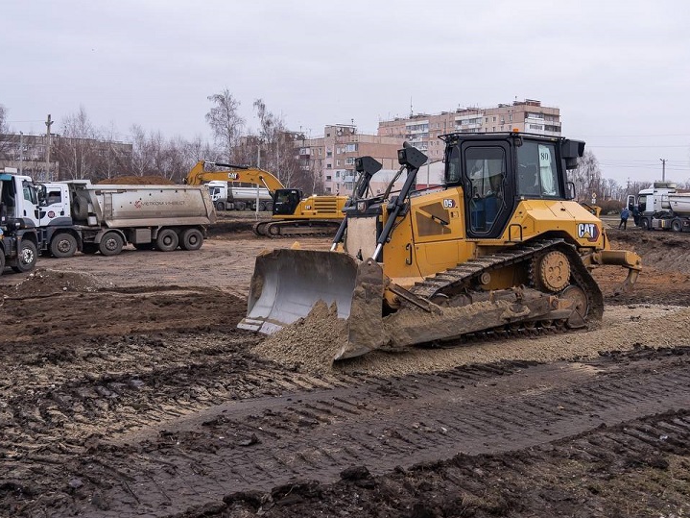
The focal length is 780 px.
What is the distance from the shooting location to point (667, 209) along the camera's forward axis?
140 ft

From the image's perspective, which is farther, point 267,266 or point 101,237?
point 101,237

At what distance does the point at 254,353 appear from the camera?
29.2 ft

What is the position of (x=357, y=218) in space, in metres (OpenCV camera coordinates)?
(0.16, -0.53, 10.23)

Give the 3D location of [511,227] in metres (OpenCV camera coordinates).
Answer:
(2.13, -0.40, 9.98)

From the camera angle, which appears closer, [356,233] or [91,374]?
[91,374]

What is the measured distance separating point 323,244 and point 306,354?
811 inches

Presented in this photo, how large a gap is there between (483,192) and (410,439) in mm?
4876

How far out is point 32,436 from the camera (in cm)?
595

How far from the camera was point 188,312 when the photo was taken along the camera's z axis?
41.7 ft

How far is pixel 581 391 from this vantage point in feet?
24.5

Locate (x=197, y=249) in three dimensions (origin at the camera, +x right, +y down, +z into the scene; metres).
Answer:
(-5.21, -0.34, 27.36)

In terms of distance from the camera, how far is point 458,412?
6.69 meters

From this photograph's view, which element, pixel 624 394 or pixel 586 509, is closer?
pixel 586 509

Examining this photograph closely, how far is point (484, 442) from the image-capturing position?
5903mm

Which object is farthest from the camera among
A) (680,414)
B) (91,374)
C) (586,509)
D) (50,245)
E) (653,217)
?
(653,217)

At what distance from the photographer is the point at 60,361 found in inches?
343

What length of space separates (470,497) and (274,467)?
4.53ft

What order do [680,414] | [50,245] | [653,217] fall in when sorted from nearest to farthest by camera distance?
1. [680,414]
2. [50,245]
3. [653,217]

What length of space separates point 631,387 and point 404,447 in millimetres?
3029

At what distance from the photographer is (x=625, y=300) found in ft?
48.2

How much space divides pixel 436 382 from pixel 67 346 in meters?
4.79

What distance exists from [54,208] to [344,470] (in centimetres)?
2100
